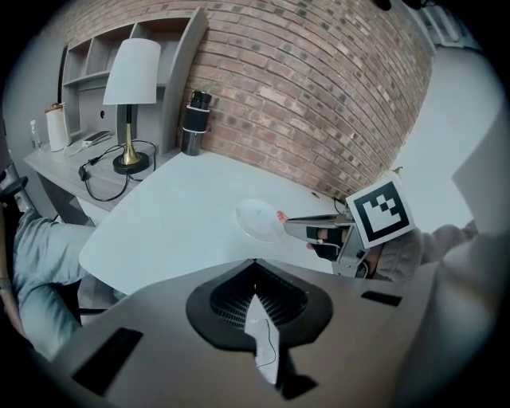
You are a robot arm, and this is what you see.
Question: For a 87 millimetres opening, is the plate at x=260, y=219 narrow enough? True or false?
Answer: false

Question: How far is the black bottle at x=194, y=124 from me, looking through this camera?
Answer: 364 millimetres

